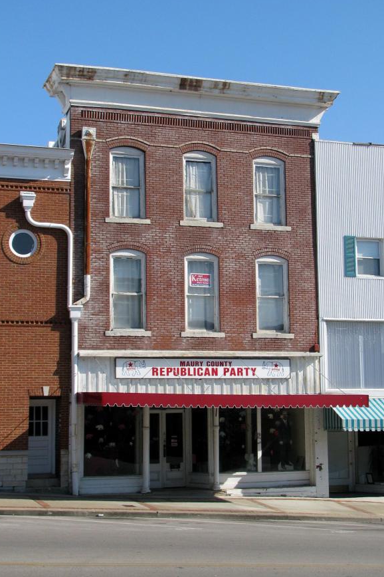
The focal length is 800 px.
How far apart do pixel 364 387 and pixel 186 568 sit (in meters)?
13.8

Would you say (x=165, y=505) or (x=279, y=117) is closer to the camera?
(x=165, y=505)

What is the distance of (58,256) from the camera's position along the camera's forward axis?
20.6m

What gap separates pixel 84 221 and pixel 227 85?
18.3 ft

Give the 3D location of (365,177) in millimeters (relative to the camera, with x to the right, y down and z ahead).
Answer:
(5106, -3251, 23637)

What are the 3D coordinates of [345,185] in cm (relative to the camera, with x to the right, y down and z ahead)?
(447, -298, 2338)

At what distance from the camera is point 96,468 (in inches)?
812

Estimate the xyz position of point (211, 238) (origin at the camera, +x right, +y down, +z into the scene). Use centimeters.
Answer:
(53, -137, 2191)

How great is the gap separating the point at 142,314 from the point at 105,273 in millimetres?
1461

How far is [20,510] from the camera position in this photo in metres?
16.8

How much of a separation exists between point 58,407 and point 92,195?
18.1ft

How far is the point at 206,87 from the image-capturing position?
22073mm

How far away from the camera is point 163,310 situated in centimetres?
2121

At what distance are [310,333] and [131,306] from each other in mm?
5189

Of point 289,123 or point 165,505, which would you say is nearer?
point 165,505

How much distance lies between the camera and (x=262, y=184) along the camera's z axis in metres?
22.8

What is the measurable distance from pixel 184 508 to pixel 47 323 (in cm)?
571

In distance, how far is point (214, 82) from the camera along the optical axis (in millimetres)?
22043

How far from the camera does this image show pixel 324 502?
69.8ft

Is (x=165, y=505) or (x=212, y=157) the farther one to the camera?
(x=212, y=157)

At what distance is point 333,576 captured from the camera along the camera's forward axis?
32.3 feet
